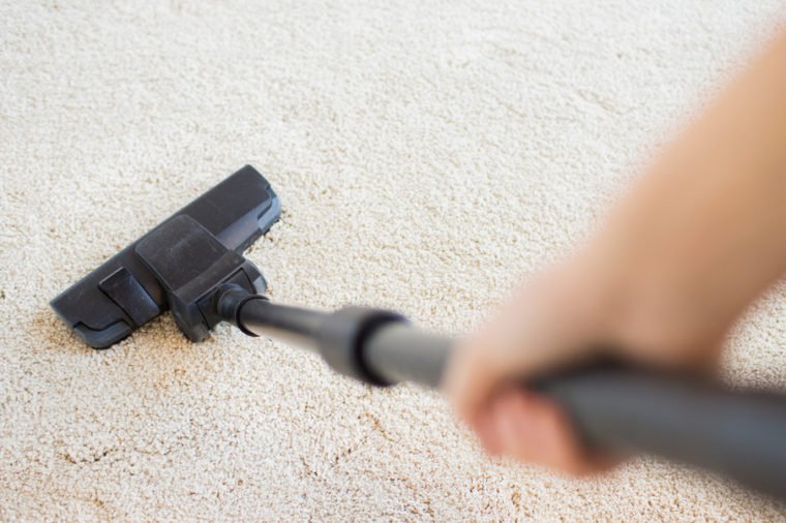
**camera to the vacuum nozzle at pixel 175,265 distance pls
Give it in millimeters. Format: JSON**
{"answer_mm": 1071}

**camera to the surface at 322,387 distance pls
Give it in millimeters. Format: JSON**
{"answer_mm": 1080}

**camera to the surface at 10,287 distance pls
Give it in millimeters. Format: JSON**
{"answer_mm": 1153}

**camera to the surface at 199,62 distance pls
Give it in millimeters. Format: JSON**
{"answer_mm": 1413}

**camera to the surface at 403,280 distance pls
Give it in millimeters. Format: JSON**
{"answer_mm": 1170}

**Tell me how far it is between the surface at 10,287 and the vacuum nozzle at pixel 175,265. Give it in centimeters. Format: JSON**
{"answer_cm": 22.4}

